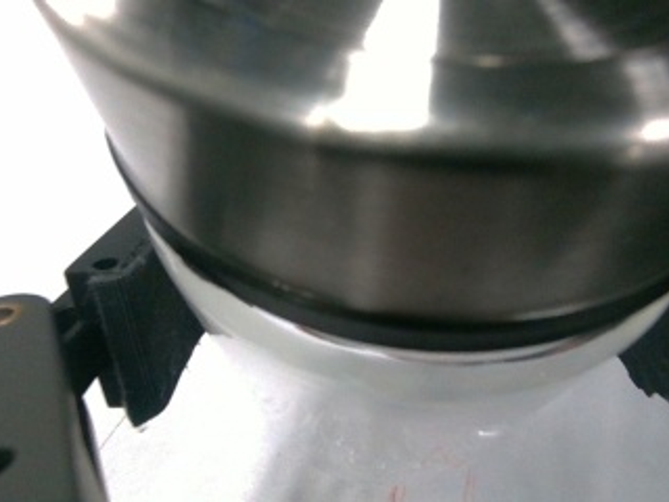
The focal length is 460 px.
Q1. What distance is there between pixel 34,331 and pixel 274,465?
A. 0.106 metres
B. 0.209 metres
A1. A

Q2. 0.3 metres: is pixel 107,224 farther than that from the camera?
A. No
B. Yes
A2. A

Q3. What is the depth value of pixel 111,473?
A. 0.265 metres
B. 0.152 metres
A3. B

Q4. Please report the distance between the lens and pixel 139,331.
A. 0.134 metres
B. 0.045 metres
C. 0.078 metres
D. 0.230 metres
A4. C

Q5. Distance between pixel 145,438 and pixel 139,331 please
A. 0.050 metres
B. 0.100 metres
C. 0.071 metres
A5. B

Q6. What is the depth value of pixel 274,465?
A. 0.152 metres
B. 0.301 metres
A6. A

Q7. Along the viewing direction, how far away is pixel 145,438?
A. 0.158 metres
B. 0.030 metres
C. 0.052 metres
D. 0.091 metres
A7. A

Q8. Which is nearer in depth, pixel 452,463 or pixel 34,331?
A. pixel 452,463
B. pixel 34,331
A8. B

